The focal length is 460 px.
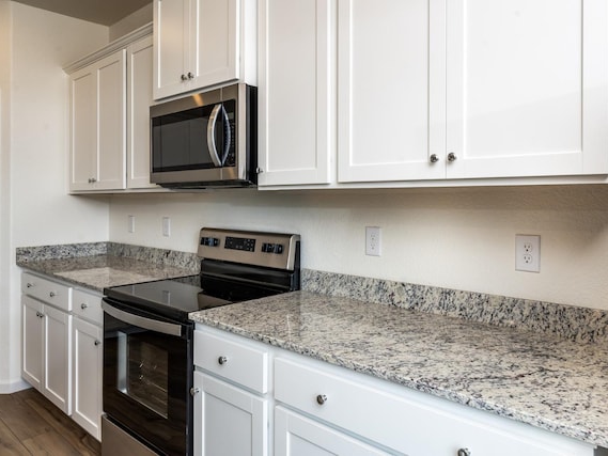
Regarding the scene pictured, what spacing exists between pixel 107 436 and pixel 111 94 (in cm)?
190

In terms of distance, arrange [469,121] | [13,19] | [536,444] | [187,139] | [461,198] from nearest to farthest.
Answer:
[536,444] < [469,121] < [461,198] < [187,139] < [13,19]

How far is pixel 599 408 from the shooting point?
88cm

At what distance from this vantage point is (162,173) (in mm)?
2234

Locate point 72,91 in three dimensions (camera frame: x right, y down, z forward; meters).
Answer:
(-1.61, -0.95, 3.23)

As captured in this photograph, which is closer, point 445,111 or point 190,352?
point 445,111

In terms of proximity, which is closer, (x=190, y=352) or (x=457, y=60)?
(x=457, y=60)

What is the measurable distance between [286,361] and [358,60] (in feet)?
3.17

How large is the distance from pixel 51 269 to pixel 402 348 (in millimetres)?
2350

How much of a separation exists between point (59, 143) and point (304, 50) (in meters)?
2.41

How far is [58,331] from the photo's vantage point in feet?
8.71

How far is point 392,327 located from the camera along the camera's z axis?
147cm

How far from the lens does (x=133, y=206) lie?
130 inches

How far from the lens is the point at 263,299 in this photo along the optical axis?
1885 mm

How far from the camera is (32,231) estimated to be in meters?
3.21

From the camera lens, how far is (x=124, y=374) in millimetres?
2070

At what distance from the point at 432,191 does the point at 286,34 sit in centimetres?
79

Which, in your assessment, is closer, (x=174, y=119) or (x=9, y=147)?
(x=174, y=119)

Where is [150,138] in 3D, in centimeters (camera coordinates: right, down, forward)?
(-78, -45, 234)

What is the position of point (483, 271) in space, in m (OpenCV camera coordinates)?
(0.61, 0.15, 1.53)

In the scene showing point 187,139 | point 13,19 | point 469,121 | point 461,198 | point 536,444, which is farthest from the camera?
point 13,19

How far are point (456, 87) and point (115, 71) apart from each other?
222 centimetres

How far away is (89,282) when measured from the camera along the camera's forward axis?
92.0 inches
